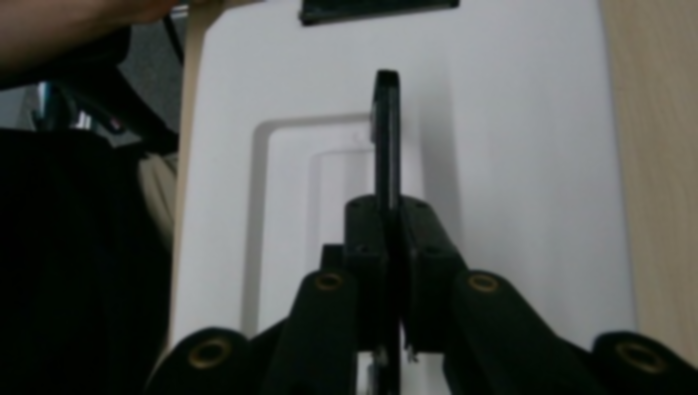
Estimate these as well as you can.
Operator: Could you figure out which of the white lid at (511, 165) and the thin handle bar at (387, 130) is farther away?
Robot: The white lid
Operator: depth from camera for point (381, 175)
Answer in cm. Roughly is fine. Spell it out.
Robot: Nine centimetres
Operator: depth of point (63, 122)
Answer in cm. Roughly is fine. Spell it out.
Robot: One hundred sixteen centimetres
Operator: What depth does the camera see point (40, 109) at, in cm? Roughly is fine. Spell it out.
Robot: One hundred sixteen centimetres
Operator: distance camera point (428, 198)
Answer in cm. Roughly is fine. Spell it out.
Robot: Thirteen centimetres
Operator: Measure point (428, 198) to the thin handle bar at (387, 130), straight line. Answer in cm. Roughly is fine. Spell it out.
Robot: Four centimetres
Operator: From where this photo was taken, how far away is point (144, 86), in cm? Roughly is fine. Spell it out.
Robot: One hundred seventeen centimetres
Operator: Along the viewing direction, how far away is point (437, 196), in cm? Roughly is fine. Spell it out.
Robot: Thirteen centimetres
